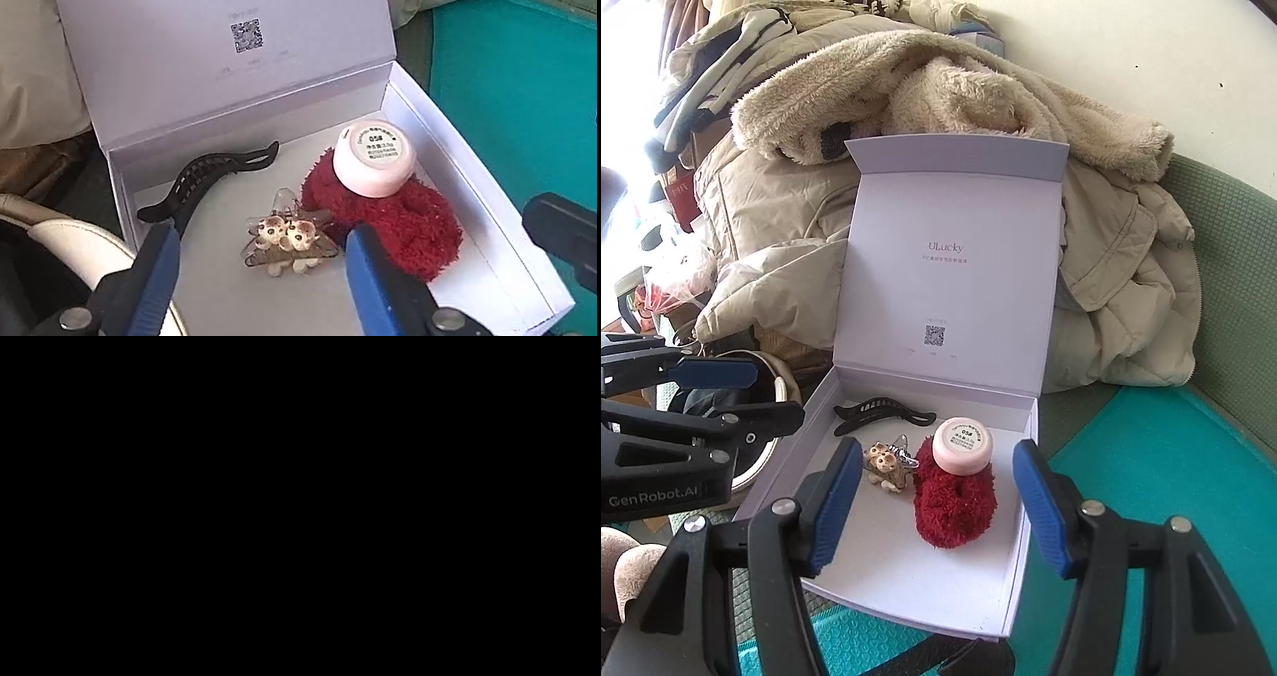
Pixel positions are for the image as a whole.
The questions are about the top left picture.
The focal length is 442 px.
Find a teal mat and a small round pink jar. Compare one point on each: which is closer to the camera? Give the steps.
Teal mat: at (543, 97), depth ≈ 38.3 cm
Small round pink jar: at (374, 157), depth ≈ 25.8 cm
Compare the depths: 25.8 < 38.3
Closer to the camera: small round pink jar
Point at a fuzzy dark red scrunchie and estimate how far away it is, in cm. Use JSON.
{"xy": [404, 217], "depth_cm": 24.6}
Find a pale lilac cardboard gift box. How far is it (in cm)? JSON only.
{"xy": [477, 183], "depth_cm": 26.9}
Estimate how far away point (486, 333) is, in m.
0.069
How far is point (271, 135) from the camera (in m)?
0.332
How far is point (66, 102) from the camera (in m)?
0.251
